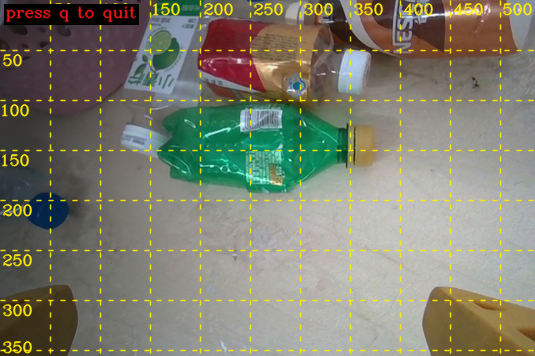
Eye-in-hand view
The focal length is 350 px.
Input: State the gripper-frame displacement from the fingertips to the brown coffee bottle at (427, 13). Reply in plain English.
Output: Move 4.4 inches to the right, 2.6 inches up and 6.9 inches forward.
